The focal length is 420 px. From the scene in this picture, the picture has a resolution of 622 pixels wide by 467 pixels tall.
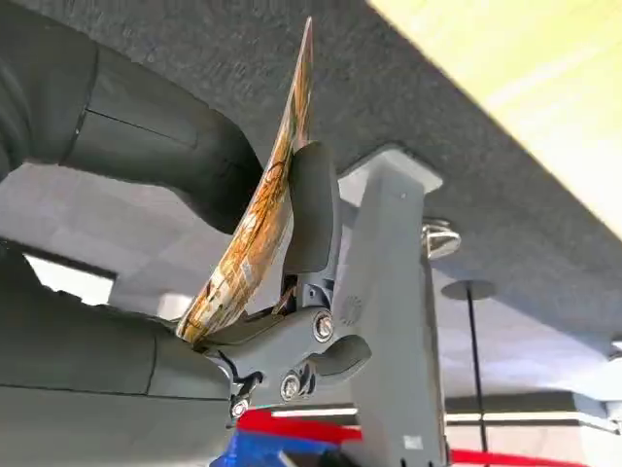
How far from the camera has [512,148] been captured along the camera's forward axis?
58.24 inches

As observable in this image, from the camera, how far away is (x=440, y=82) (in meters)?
1.238

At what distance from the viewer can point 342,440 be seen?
1191 mm

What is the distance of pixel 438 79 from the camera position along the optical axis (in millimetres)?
1230
